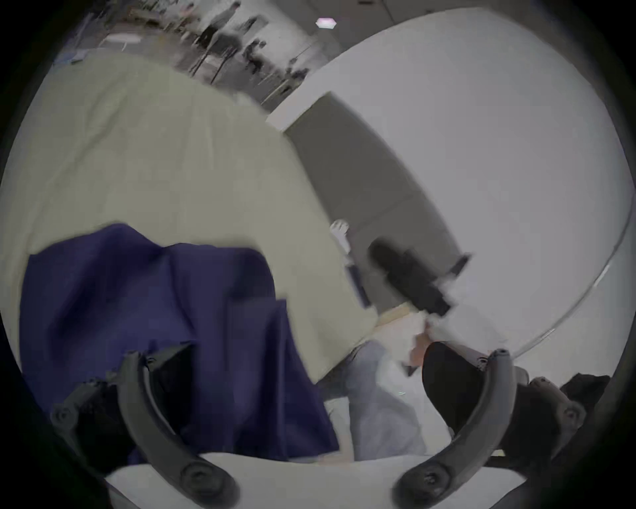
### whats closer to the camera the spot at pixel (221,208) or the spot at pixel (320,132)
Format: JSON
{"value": "spot at pixel (221,208)"}

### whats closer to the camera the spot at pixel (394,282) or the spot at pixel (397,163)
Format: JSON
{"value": "spot at pixel (394,282)"}

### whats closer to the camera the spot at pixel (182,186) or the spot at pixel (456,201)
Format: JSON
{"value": "spot at pixel (182,186)"}

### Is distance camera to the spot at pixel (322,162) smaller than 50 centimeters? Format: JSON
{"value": false}

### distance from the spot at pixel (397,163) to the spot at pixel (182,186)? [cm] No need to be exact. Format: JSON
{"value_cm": 72}

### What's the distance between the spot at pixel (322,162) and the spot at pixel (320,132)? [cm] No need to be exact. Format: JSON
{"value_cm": 19}

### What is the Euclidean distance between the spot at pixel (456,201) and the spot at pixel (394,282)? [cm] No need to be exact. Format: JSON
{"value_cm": 61}

